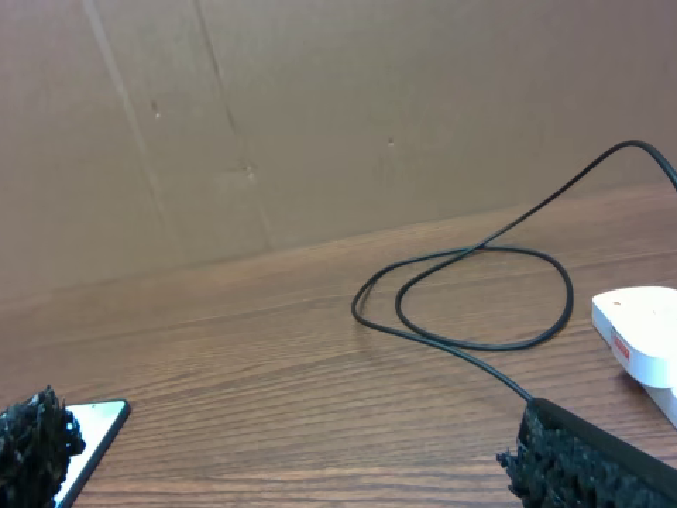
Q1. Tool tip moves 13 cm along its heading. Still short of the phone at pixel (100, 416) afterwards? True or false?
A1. True.

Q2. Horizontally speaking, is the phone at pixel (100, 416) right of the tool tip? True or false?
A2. False.

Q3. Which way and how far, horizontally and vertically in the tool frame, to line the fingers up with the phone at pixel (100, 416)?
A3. 17.8 cm left, 23.1 cm down.

